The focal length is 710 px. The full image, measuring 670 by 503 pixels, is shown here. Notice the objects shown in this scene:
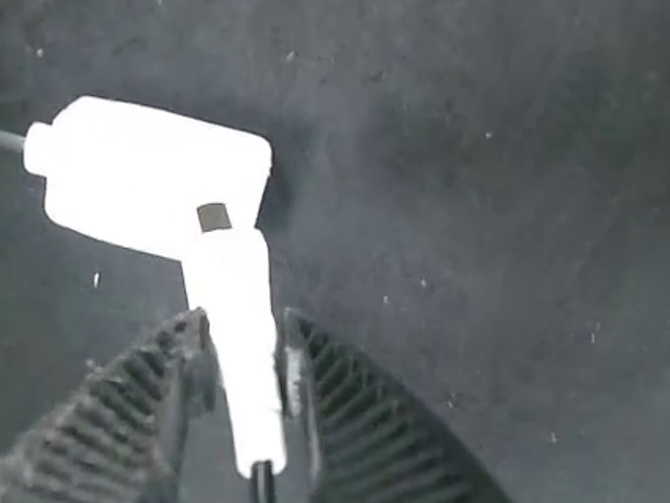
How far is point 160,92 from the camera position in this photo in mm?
167

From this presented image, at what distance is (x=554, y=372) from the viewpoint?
20.6cm

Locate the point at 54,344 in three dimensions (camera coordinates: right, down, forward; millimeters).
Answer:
(-80, 27, 201)

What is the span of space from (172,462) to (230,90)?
0.315 feet

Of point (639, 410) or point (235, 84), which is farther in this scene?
point (639, 410)

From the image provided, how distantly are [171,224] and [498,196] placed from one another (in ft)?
0.265

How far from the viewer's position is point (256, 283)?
0.439 feet

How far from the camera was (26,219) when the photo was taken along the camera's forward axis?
0.600 ft

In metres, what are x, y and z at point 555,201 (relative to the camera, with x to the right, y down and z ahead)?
(0.054, -0.013, 0.182)

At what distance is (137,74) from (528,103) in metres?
0.092

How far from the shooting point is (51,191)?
0.165 metres

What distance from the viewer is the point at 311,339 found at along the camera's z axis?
125mm

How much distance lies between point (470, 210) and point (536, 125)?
2.6cm

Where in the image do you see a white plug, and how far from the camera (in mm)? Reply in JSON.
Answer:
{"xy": [234, 278], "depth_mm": 131}

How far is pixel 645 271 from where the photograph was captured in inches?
7.55

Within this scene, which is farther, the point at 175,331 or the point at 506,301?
the point at 506,301

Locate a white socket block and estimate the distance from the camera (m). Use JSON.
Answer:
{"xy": [142, 172], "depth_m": 0.160}

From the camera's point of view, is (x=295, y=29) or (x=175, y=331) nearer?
(x=175, y=331)

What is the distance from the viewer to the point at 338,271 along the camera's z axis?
0.625 feet
